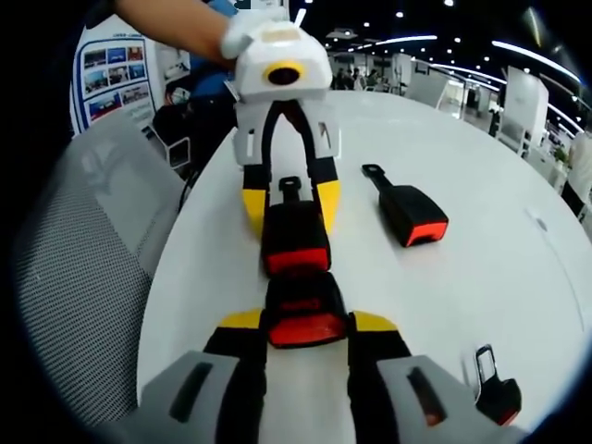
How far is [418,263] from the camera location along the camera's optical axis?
0.492 ft

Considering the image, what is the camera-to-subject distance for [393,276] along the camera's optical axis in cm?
14.5

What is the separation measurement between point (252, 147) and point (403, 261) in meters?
0.169

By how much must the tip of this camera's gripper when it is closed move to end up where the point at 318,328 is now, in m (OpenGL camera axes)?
(0.005, 0.004, 0.027)

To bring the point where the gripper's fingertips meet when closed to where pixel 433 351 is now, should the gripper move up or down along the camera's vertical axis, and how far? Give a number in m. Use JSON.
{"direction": "down", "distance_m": 0.027}

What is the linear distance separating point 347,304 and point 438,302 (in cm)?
7.8

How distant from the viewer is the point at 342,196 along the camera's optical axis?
0.225m

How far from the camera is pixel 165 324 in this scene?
121 mm

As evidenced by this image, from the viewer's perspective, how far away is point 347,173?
0.864 ft

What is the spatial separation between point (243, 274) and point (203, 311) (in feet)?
0.160

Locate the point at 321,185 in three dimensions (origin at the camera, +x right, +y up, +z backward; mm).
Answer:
(16, 37, -172)

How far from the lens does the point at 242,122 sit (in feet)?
0.511

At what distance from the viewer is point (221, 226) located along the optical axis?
205mm

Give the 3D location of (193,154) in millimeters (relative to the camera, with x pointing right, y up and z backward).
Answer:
(-887, 581, -1328)

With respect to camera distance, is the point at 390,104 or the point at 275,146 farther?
the point at 390,104

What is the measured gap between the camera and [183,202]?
253mm

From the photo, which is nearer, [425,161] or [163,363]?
[163,363]

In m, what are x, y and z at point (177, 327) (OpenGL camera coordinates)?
(-0.104, -0.084, -0.121)

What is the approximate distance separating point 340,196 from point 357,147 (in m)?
0.164

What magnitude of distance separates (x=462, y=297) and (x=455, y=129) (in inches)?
29.81

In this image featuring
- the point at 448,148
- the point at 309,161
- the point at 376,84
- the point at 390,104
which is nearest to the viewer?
the point at 309,161

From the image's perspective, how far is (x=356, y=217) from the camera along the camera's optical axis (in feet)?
0.648

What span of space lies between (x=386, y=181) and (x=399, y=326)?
0.178 m

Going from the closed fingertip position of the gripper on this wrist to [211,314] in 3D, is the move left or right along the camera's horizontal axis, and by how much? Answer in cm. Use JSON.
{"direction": "left", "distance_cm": 7.7}

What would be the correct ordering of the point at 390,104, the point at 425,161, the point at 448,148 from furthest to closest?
the point at 390,104
the point at 448,148
the point at 425,161

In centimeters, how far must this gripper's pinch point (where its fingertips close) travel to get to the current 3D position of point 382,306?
5.5

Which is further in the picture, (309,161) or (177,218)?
(177,218)
